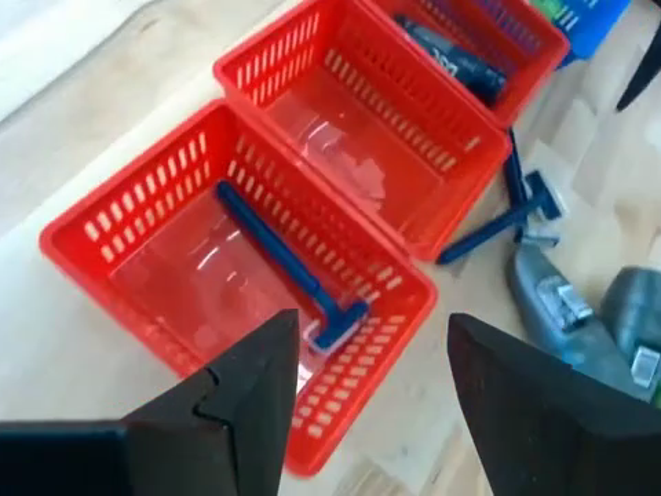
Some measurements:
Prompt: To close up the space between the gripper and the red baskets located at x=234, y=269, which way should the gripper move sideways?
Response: left

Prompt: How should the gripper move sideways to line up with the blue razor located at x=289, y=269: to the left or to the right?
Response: left

